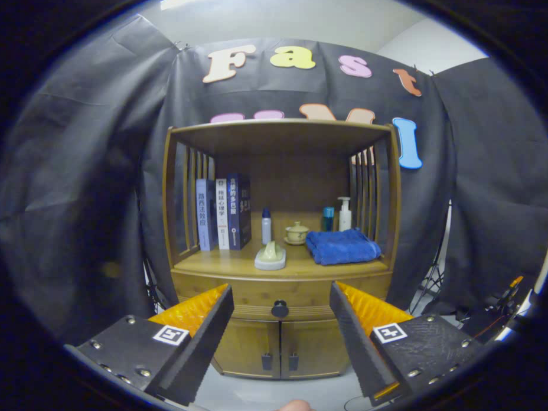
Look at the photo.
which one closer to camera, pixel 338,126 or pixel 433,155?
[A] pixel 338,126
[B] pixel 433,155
A
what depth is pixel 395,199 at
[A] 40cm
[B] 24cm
A
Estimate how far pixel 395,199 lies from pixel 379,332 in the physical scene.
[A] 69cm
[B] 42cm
B
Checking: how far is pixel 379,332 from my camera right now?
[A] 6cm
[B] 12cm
A
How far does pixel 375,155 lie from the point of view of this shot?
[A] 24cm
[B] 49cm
B
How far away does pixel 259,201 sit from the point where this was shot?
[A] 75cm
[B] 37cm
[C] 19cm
A
